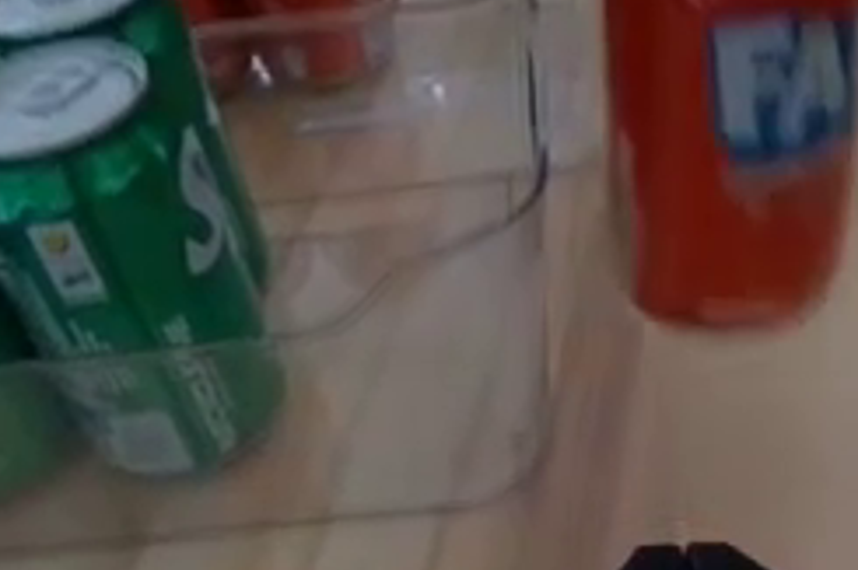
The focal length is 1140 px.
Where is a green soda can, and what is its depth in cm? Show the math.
Position in the image: (96, 215)
Edge pixels: (8, 59), (243, 448)
Apparent span = sqrt((243 - 8)^2 + (448 - 59)^2) = 454 px
True span ≈ 12.4 cm
Distance from the camera = focal length * true span / apparent span = 1140 * 12.4 / 454 = 31.1 cm
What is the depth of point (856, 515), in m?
0.334
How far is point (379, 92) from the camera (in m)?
0.524
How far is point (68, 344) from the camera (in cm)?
31.1
